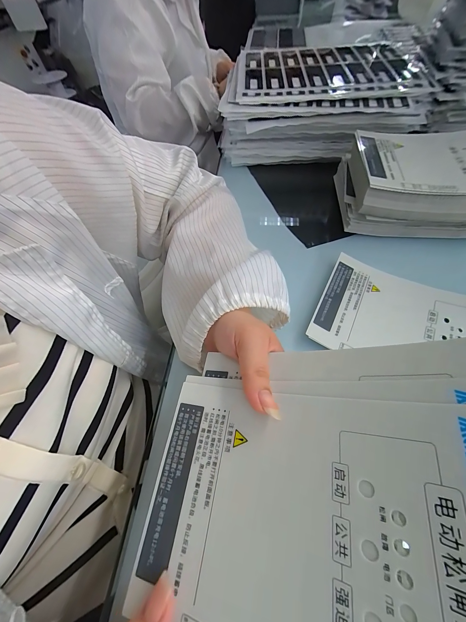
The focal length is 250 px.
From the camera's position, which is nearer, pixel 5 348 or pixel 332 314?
pixel 5 348

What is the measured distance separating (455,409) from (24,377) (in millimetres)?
268

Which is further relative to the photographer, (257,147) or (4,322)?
(257,147)

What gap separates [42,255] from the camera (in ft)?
0.587

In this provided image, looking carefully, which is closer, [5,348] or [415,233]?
[5,348]

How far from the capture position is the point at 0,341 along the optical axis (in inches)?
6.69

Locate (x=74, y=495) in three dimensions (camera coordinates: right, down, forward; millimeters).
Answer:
(-156, 182, 243)

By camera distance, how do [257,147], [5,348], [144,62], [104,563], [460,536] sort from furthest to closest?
[144,62], [257,147], [104,563], [5,348], [460,536]

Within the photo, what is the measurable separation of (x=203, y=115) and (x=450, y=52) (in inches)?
17.17

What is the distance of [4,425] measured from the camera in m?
0.179

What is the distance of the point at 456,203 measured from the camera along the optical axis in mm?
280

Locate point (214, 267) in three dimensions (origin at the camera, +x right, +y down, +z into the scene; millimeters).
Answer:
(-19, -44, 249)

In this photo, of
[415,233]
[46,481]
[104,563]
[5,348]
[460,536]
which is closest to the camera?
[460,536]

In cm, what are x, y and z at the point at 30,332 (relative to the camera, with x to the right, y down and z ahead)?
(-15.4, 1.6, 18.7)

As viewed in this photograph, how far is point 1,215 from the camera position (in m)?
0.167

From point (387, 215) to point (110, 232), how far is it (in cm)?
32.4

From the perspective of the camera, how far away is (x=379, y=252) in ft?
1.174

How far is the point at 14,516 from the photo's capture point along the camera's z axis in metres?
0.174

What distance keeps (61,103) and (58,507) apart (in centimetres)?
35.2

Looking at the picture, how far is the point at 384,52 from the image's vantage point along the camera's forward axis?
41.4 centimetres

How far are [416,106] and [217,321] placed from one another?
43.3cm

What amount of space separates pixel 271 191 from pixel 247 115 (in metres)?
0.137

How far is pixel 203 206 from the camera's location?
0.931ft
